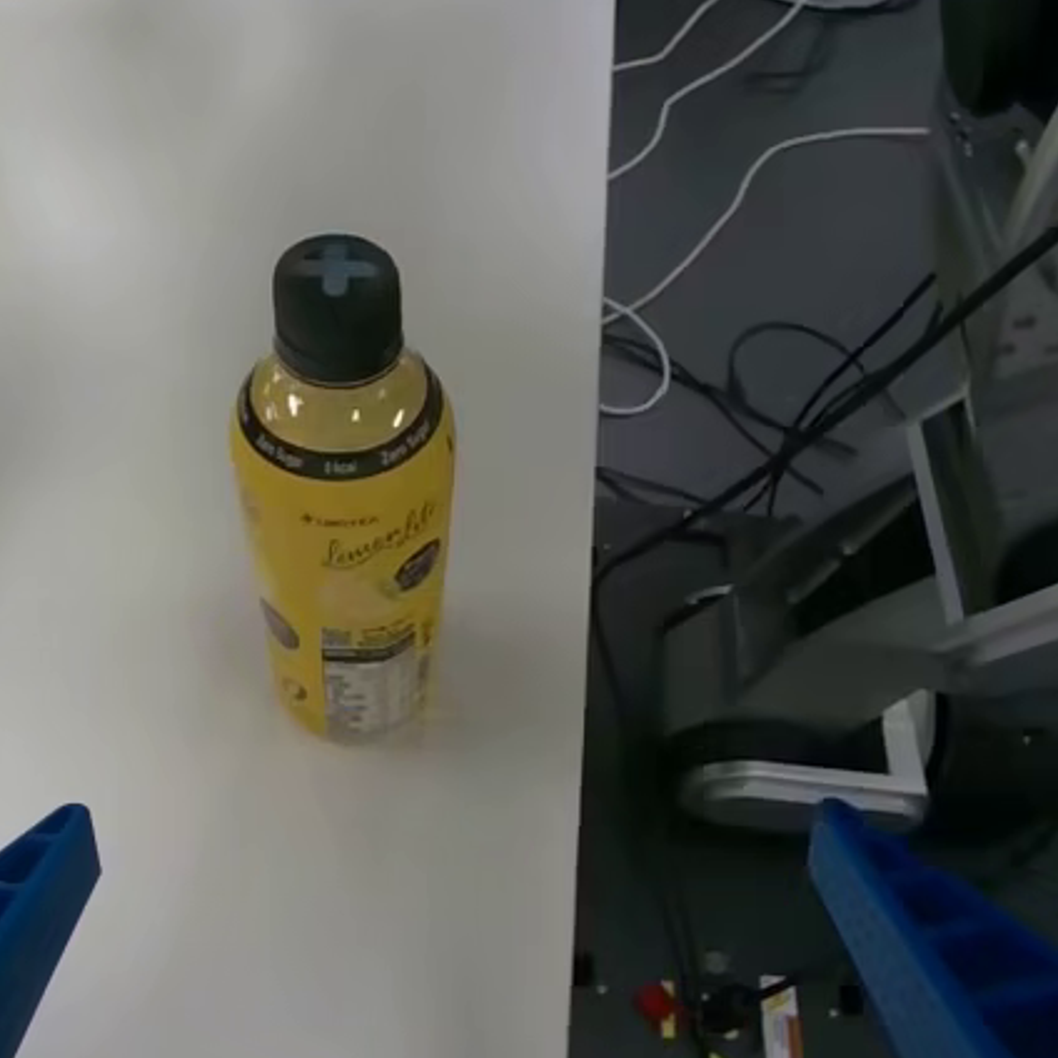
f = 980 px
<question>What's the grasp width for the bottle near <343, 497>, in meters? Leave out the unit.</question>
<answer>0.059</answer>
